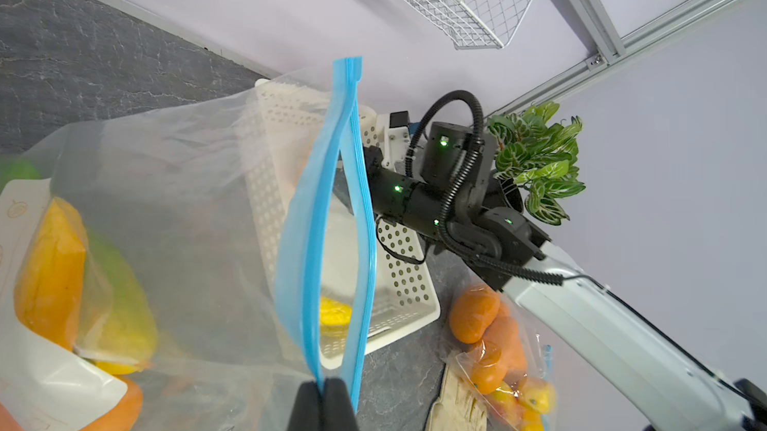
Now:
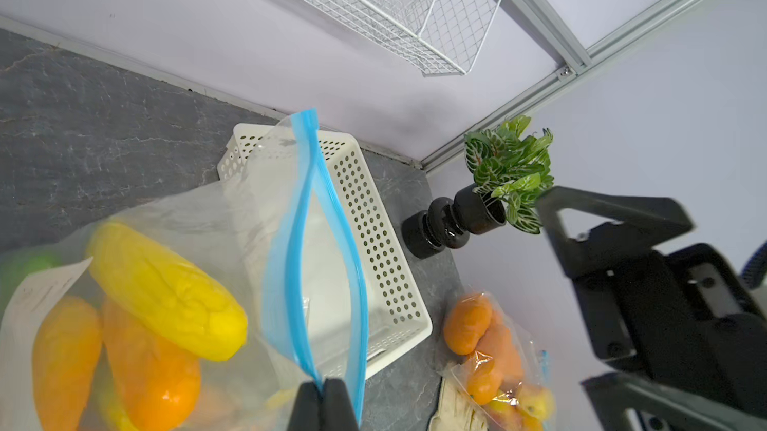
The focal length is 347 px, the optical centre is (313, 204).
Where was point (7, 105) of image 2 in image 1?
[14, 44]
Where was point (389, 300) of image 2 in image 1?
[397, 281]
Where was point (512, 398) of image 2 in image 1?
[516, 390]
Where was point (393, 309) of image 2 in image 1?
[400, 290]
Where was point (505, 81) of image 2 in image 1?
[533, 66]
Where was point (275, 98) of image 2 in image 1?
[292, 66]
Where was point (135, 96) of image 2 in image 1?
[149, 48]
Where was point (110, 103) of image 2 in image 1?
[122, 53]
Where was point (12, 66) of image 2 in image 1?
[20, 3]
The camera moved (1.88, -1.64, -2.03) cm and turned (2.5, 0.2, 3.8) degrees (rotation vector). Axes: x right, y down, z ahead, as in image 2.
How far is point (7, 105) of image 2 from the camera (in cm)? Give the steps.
Match in image 1: (14, 44)
Lens distortion: small, but non-square pixels can throw off triangulation
Depth by eye ≈ 38.1 cm
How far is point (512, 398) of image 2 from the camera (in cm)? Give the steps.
Match in image 1: (516, 390)
Lens distortion: small, but non-square pixels can throw off triangulation
Depth by eye ≈ 61.3 cm
